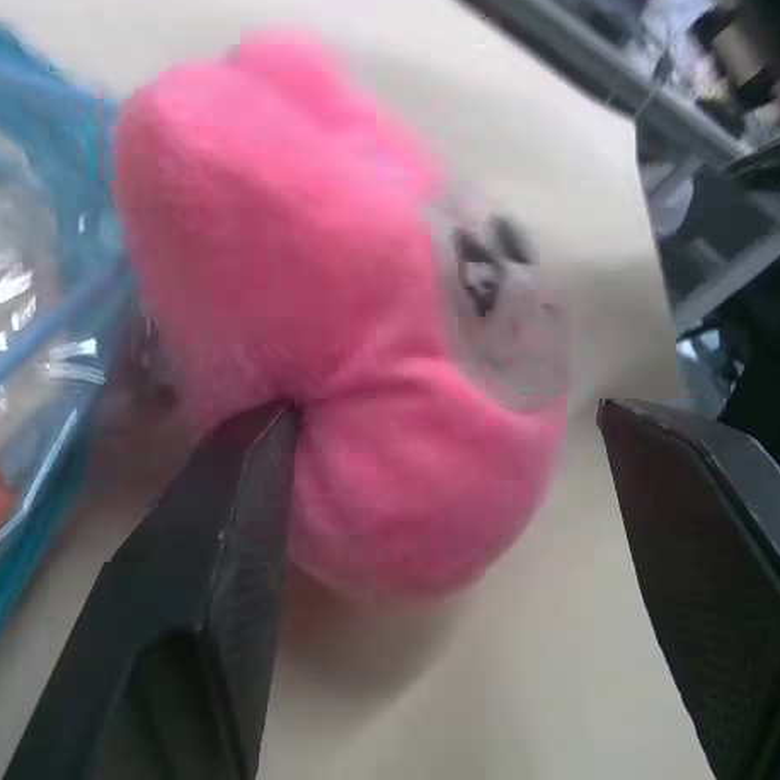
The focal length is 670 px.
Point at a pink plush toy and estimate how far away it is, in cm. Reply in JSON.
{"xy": [317, 269], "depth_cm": 8.6}
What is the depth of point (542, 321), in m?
0.112
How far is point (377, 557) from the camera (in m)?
0.092
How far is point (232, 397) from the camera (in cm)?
9.9
